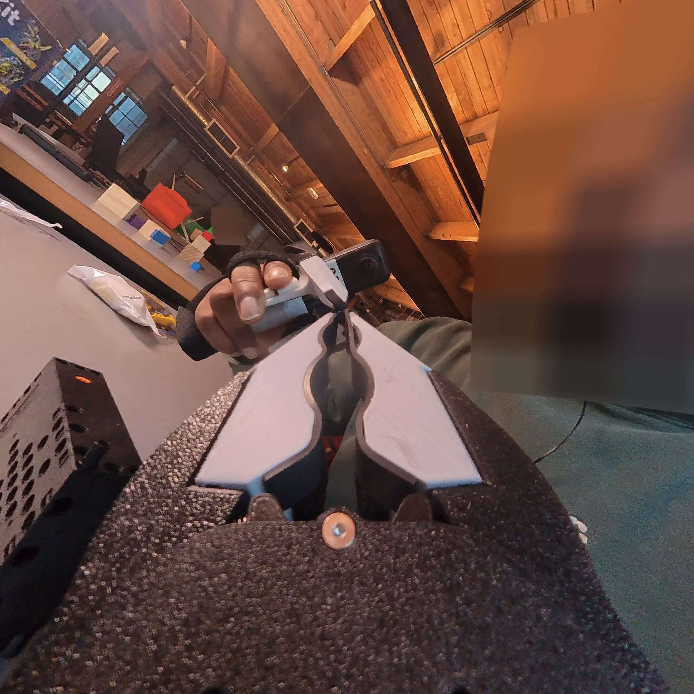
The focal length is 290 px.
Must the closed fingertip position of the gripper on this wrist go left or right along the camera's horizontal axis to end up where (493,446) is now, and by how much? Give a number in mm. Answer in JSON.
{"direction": "right", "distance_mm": 36}

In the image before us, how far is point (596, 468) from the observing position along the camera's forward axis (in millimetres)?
219

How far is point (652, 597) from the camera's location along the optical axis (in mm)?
171

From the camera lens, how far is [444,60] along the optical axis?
2.634m

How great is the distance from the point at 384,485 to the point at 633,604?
22.4 cm

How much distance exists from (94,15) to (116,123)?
4.018ft

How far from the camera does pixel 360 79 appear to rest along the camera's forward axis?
3441 millimetres

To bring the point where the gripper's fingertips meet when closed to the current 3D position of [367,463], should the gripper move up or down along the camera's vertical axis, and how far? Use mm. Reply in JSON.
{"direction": "down", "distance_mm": 43}

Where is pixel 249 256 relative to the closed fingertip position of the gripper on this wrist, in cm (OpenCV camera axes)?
(-6.8, -4.9, 5.2)

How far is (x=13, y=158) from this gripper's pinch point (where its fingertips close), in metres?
0.647

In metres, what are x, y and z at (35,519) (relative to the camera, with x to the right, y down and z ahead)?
(-0.095, 0.053, 0.089)

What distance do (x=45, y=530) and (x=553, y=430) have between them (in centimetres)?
31.2

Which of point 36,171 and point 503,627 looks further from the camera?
point 36,171

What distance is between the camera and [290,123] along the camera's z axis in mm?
3419

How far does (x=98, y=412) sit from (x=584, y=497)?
305mm

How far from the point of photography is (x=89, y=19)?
3827 millimetres

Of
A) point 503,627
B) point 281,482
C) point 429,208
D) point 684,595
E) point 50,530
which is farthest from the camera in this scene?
point 429,208

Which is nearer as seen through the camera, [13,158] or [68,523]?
[68,523]

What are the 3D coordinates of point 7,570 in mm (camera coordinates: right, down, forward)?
(-102, 67, 88)

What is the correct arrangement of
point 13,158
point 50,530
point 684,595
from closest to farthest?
point 50,530, point 684,595, point 13,158

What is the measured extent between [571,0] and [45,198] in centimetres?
303.3

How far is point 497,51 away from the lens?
90.70 inches

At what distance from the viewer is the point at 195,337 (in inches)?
9.15

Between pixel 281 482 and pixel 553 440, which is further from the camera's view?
pixel 553 440

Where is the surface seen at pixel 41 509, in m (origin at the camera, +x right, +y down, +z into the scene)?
(-0.094, 0.050, 0.090)

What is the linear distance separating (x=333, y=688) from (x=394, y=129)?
4.682 metres

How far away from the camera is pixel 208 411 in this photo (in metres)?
0.080
